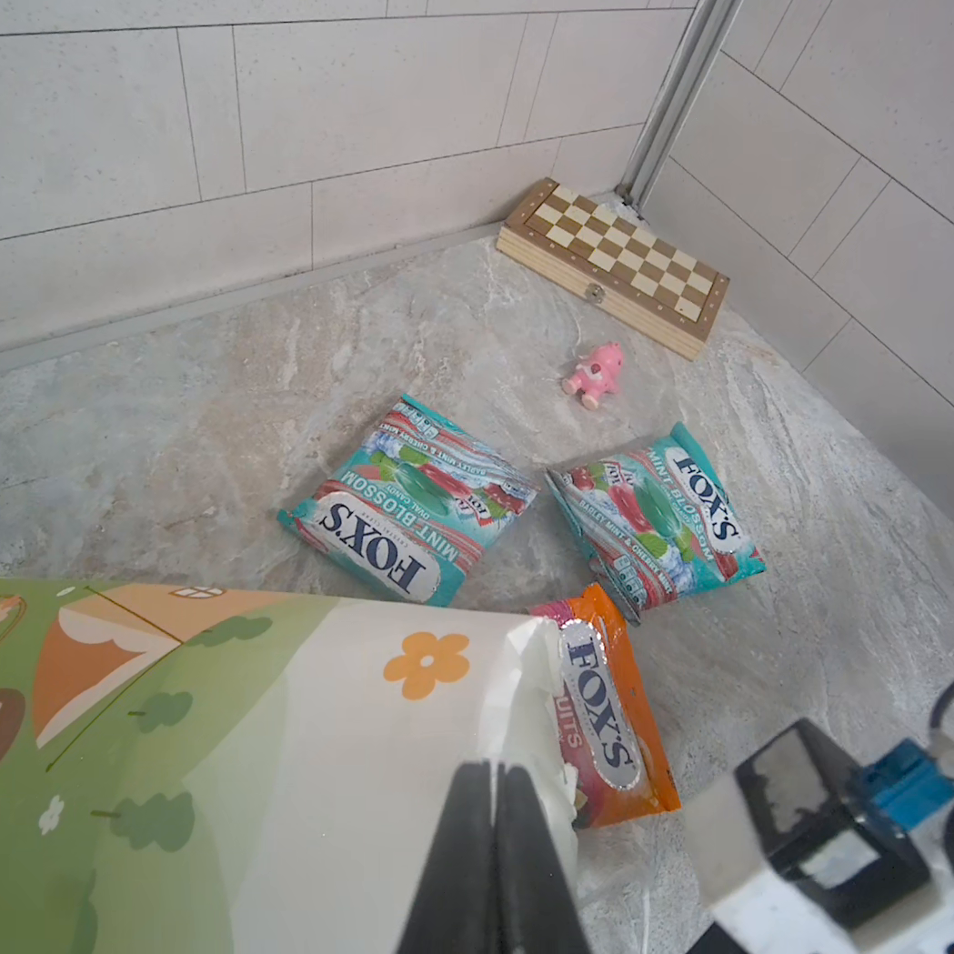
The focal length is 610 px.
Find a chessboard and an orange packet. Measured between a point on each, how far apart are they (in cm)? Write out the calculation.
Chessboard: at (592, 251), depth ≈ 65.8 cm
Orange packet: at (610, 739), depth ≈ 38.8 cm
Gap across the image ≈ 37.3 cm
Depth gap = 65.8 - 38.8 = 27.0 cm
Total distance = √(gap across the image² + depth gap²) = √(37.3² + 27.0²) = 46.0 cm
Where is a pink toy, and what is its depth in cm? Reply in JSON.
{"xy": [597, 372], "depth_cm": 57.3}
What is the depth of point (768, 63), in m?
0.656
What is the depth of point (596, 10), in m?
0.597
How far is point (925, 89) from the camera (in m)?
0.562
